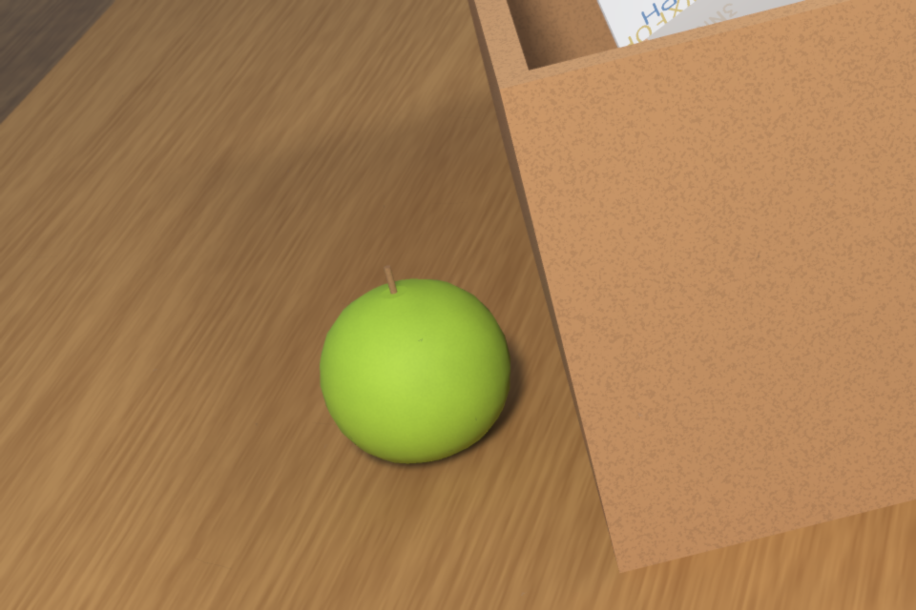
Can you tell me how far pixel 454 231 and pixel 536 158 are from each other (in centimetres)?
35.2

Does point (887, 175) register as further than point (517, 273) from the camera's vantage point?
No

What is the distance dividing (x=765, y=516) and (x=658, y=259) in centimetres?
9.7

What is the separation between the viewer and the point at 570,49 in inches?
48.26

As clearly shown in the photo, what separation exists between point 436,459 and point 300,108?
1.398 feet

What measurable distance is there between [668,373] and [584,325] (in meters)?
0.032

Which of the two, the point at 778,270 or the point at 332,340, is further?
the point at 332,340

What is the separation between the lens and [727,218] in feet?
2.757

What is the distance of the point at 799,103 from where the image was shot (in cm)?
82.7

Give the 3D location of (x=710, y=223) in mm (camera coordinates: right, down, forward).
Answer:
(77, -25, 840)

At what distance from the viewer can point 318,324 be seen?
1.123 meters

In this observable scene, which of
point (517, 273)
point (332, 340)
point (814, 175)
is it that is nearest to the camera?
point (814, 175)

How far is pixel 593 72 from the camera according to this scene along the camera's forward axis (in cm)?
81.8

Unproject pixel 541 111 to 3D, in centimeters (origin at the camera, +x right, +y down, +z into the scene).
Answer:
(2.5, -5.8, 82.2)

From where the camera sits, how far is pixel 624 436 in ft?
2.844

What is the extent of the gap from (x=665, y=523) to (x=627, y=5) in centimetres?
16.6

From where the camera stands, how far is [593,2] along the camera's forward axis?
1218mm

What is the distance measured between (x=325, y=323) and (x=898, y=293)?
1.079 ft

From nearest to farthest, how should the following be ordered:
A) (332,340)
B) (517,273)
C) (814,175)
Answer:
(814,175)
(332,340)
(517,273)

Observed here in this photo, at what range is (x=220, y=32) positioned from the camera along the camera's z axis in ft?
4.973

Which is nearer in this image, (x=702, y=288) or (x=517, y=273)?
(x=702, y=288)

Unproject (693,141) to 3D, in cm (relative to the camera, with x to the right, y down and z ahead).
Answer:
(7.1, -4.9, 82.9)

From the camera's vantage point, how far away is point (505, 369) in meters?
0.974
